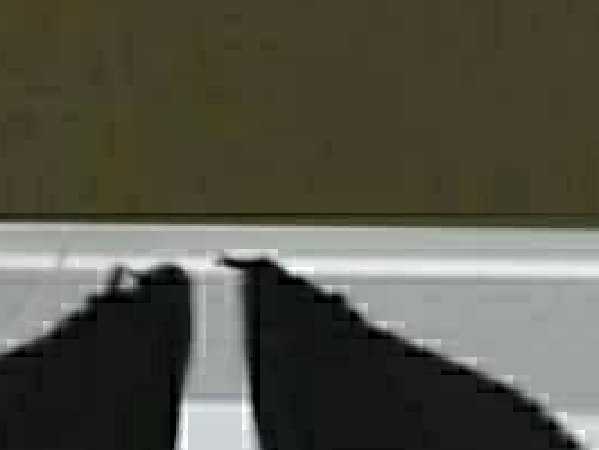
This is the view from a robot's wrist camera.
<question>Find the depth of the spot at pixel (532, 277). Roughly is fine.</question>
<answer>approximately 77 centimetres</answer>
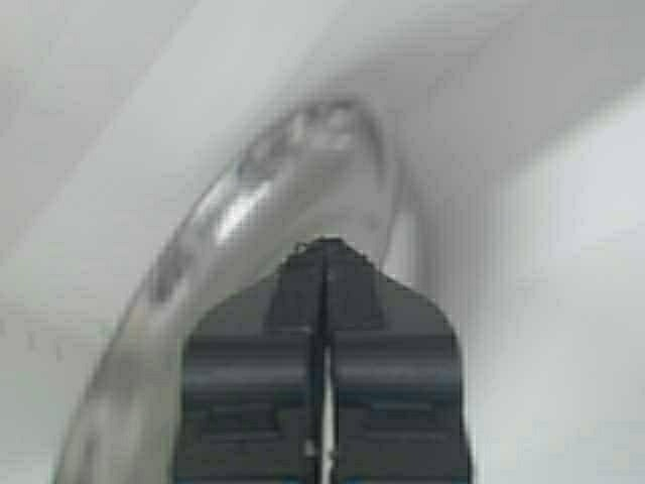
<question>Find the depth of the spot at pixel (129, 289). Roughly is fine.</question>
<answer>approximately 56 centimetres</answer>
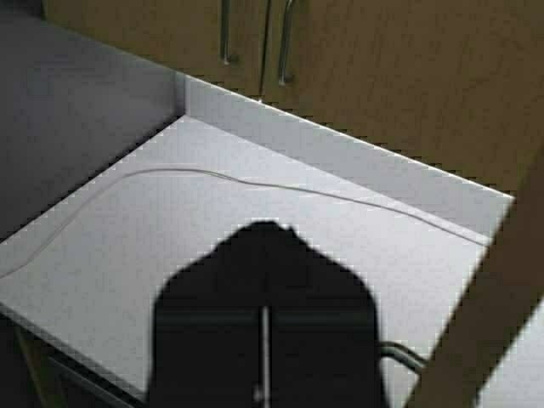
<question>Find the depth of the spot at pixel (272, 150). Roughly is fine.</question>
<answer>approximately 114 centimetres</answer>
